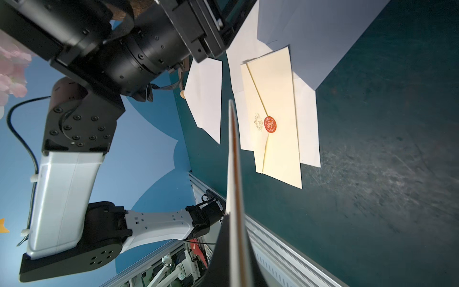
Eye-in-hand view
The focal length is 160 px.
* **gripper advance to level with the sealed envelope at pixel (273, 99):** 21.5 centimetres.
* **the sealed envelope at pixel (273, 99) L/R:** Right.
